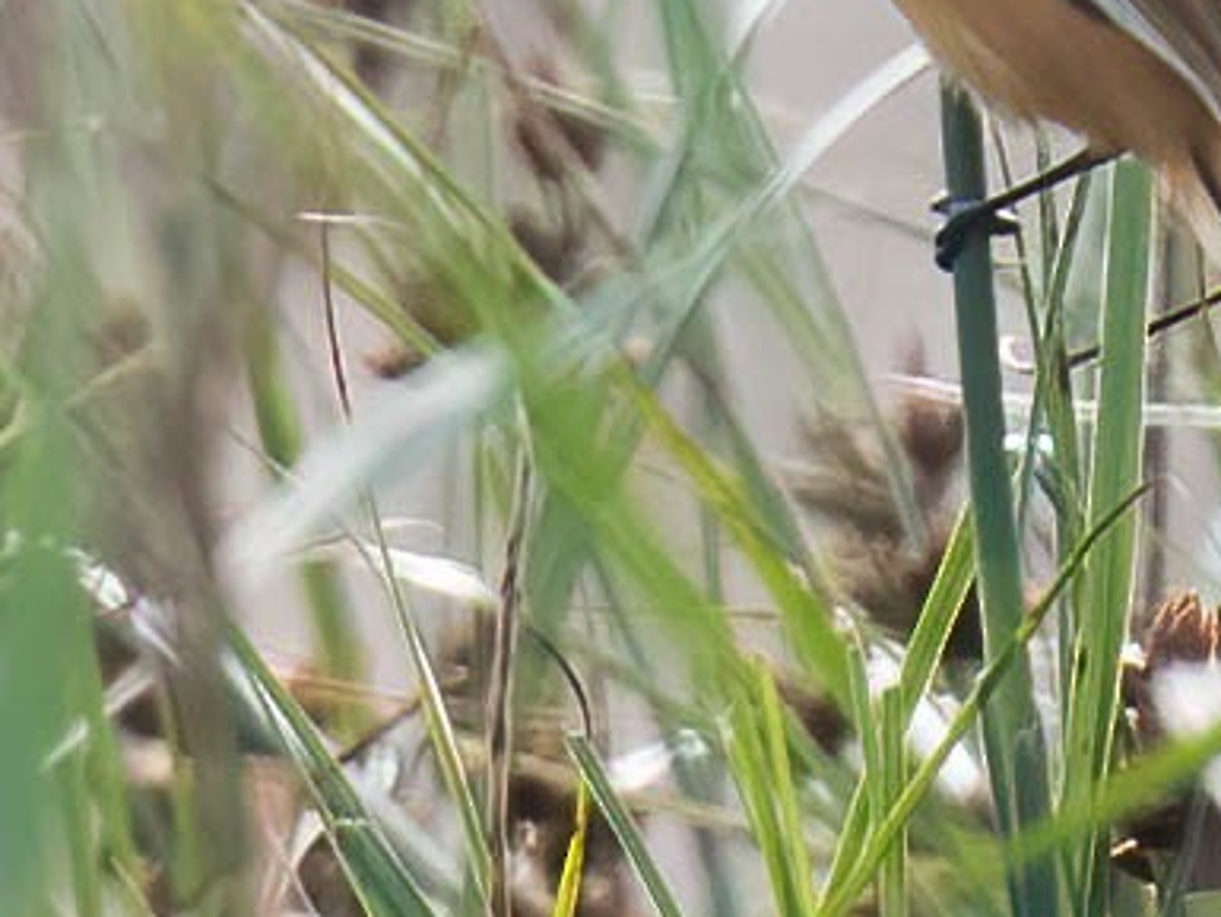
What's the camera's distance to the brown flower head located at (1146, 728)? Use a full sentence.
=> By my estimate, the brown flower head located at (1146, 728) is 28.0 in from the camera.
Depth reading at the surface at (978, 17)? Use a full sentence.
=> The surface at (978, 17) sits 36.1 in from the camera.
What's the length of the vector from the surface at (978, 17) to the brown flower head located at (1146, 728)? Use a full sentence.
=> The 3D distance between the surface at (978, 17) and the brown flower head located at (1146, 728) comes to 8.8 in.
